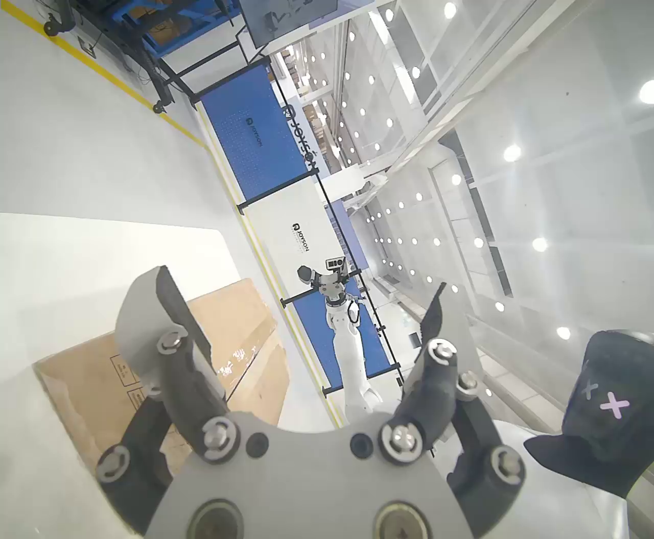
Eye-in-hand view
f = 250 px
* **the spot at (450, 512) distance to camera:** 4.6 cm
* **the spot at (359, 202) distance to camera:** 681.3 cm
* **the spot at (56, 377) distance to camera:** 23.0 cm
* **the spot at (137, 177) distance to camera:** 152.1 cm
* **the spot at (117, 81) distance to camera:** 164.1 cm
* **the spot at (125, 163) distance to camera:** 144.8 cm
